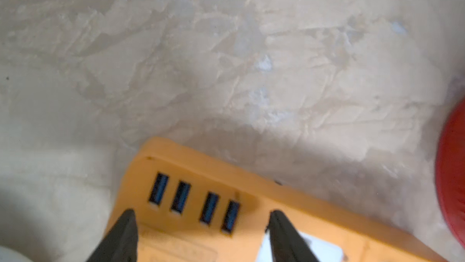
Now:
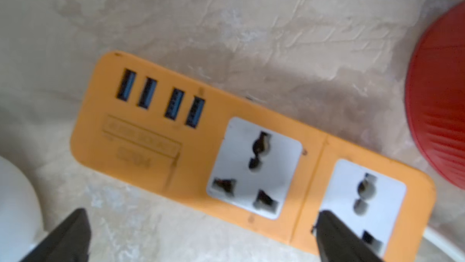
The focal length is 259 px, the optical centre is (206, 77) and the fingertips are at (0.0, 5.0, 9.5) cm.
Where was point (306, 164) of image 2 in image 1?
out of view
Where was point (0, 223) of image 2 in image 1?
out of view
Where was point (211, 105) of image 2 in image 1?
[247, 210]
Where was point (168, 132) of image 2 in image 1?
[203, 240]
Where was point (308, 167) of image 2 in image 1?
out of view
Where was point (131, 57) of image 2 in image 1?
[163, 161]
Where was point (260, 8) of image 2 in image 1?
[287, 88]
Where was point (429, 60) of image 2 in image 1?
[461, 146]
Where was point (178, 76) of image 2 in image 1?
[213, 179]
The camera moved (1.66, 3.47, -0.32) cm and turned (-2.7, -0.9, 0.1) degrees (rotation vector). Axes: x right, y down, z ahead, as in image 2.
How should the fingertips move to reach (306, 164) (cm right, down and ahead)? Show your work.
In image 1: out of view, so can't triangulate
Depth by eye ≈ 11.4 cm
Right of the camera ≈ 4.4 cm
Down from the camera ≈ 3.6 cm
Offset = (right, down, depth) − fingertips = (4.4, 3.6, 11.4) − (0.0, 5.0, 9.5) = (4.4, -1.4, 1.9) cm
Is that point where the fingertips would close? no
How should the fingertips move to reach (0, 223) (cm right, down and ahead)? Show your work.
In image 1: out of view, so can't triangulate
Depth by eye ≈ 11.0 cm
Right of the camera ≈ -8.8 cm
Down from the camera ≈ 5.9 cm
Offset = (right, down, depth) − fingertips = (-8.8, 5.9, 11.0) − (0.0, 5.0, 9.5) = (-8.8, 0.9, 1.5) cm
Is that point where the fingertips would close? no
